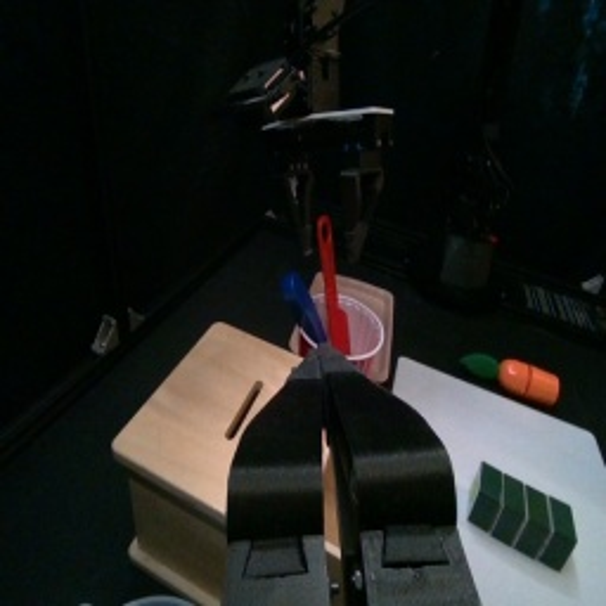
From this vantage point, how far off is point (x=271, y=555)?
It's about 2.8 inches away.

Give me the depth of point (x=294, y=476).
Estimated at 3.0 inches.

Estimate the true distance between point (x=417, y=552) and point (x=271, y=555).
It's about 1.1 inches.

